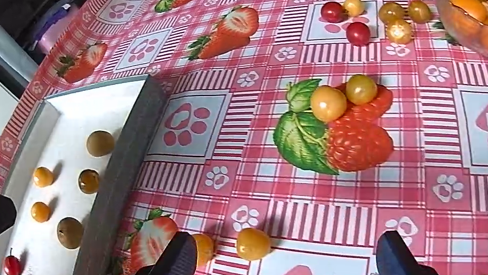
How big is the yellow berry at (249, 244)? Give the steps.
Actual size ~ 2.0 cm
Opposite edges: (236, 244), (270, 244)
Apparent size = 270 - 236 = 34 px
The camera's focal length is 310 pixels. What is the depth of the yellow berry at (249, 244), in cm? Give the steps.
Distance from the camera = focal length * actual size / apparent size = 310 * 2.0 / 34 = 18.2 cm
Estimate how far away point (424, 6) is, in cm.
22.9
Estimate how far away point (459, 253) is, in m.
0.150
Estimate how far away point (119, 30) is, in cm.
41.9
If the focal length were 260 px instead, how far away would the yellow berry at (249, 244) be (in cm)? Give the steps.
Distance from the camera = focal length * actual size / apparent size = 260 * 2.0 / 34 = 15.3 cm
